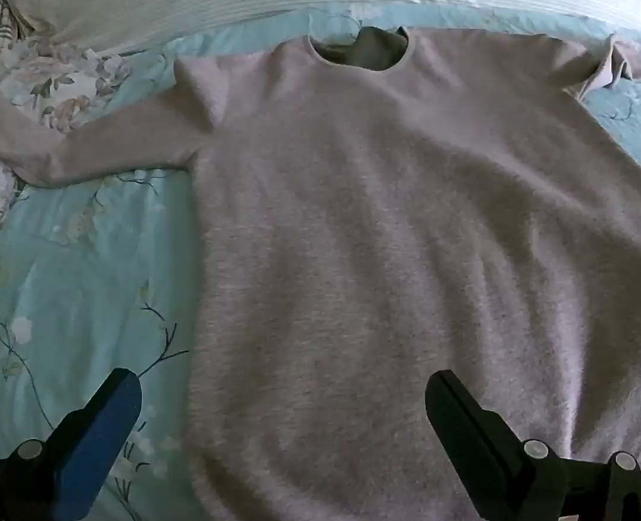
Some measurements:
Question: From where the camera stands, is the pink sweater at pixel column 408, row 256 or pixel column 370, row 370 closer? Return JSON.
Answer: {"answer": "pixel column 370, row 370"}

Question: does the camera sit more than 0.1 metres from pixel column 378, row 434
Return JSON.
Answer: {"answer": true}

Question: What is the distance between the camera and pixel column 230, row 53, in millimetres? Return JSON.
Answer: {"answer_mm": 500}

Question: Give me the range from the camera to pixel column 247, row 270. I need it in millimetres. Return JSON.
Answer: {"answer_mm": 290}

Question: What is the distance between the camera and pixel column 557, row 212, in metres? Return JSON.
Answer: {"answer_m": 0.273}

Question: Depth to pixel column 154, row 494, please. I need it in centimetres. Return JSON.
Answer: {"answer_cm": 20.9}

